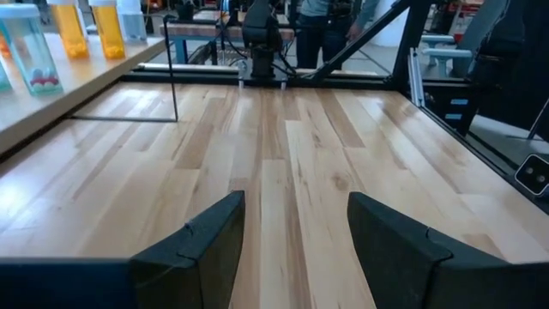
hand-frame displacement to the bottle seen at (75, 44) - Left by 23.9 cm, up by 6.9 cm and forward by 23.8 cm.
